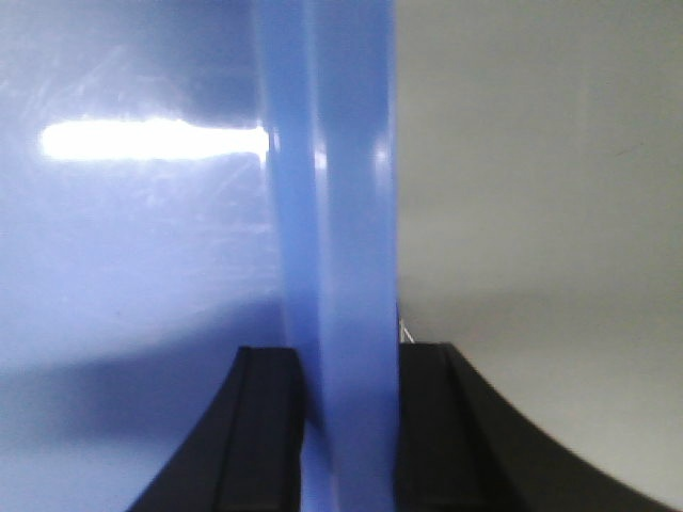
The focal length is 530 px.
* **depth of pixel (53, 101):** 0.11 m
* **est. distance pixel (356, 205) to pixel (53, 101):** 0.07 m
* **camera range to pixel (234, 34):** 0.12 m
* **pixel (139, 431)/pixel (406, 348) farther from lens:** pixel (139, 431)
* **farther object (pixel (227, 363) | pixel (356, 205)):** pixel (227, 363)
